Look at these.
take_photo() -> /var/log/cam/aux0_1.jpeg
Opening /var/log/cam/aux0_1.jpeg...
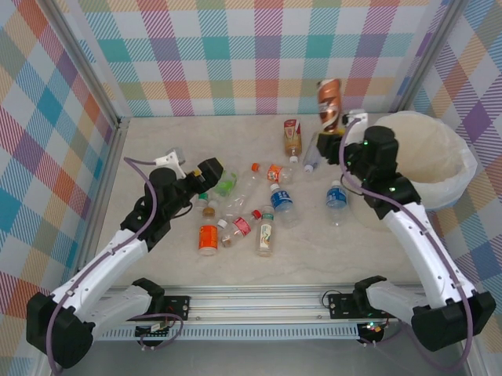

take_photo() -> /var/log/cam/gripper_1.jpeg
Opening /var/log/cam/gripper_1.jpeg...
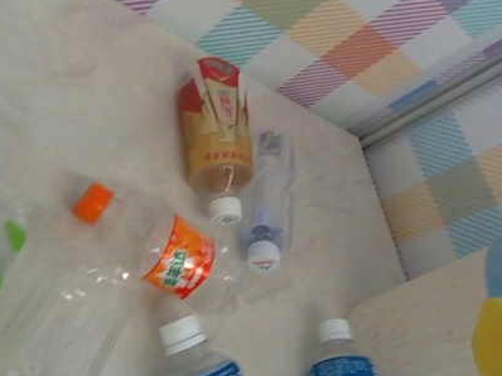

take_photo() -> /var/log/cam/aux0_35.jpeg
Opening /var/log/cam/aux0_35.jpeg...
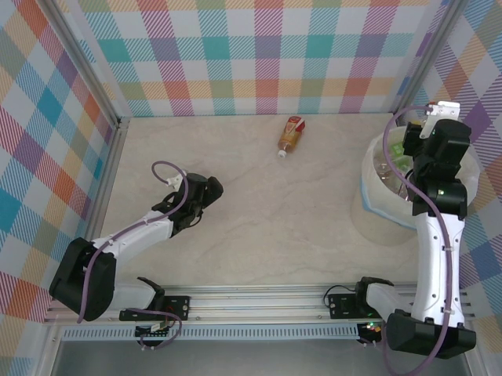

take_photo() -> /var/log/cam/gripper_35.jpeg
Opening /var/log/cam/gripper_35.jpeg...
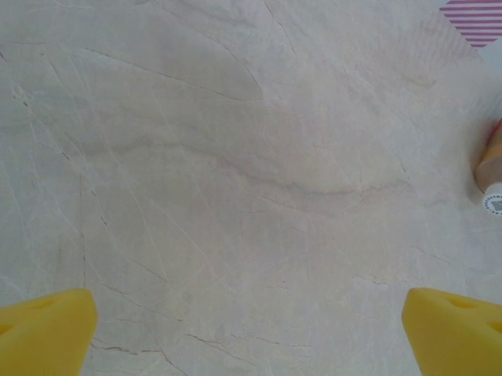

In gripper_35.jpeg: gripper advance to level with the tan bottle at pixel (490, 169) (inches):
9.3
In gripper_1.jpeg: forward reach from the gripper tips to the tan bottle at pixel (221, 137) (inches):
14.7
